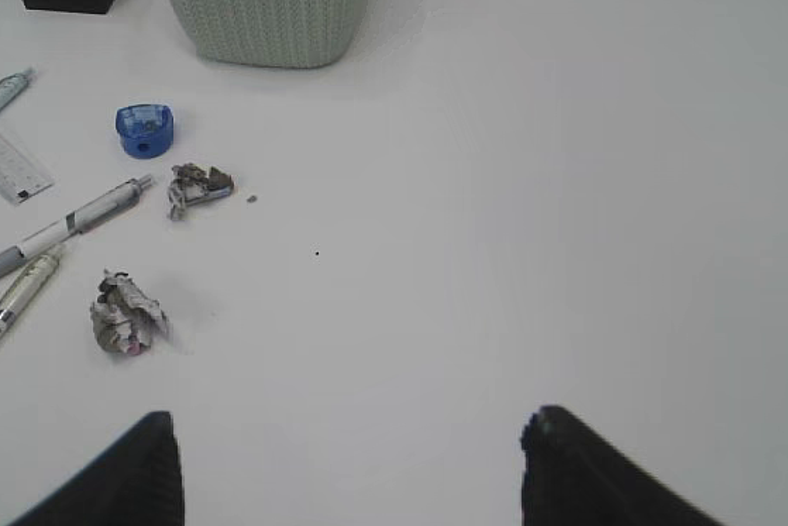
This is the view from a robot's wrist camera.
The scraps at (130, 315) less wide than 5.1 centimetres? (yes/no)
Yes
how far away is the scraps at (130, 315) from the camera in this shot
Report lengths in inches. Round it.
15 inches
